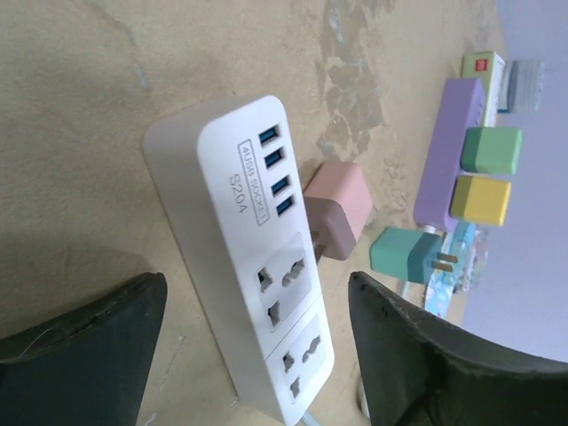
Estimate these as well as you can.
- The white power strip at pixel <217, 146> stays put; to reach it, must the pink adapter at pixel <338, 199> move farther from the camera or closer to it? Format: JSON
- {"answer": "closer"}
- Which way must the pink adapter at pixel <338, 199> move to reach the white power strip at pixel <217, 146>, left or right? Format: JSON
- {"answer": "left"}
